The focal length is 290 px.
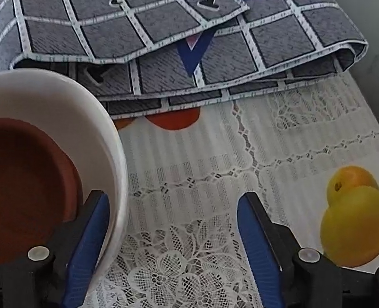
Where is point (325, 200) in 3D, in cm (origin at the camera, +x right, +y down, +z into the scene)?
(8.4, 3.0, 16.6)

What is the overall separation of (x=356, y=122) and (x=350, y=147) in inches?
0.89

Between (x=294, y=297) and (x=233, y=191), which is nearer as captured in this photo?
(x=294, y=297)

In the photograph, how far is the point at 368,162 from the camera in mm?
175

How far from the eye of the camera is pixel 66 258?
0.074m

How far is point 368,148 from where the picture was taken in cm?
17.9

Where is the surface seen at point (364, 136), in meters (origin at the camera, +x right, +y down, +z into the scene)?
(0.126, -0.010, 0.183)

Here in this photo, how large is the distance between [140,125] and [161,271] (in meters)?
0.088

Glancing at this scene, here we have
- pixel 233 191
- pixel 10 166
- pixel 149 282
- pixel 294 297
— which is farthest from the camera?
pixel 233 191

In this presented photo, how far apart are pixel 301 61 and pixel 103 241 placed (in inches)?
5.76

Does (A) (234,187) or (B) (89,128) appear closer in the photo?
(B) (89,128)

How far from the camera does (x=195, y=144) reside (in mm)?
178

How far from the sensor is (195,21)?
0.179m

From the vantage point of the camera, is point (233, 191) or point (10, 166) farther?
point (233, 191)

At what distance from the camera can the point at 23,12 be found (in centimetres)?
14.7

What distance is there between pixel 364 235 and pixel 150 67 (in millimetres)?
173

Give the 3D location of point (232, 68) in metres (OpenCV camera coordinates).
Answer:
(0.027, -0.053, 0.176)

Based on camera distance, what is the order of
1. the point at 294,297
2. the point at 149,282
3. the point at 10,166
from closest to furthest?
1. the point at 294,297
2. the point at 10,166
3. the point at 149,282

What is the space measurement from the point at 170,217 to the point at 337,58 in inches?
5.95

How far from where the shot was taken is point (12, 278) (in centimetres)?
6.2

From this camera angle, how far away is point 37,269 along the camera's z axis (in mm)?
67

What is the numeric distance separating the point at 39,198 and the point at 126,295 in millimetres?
68

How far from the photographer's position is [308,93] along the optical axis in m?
0.193
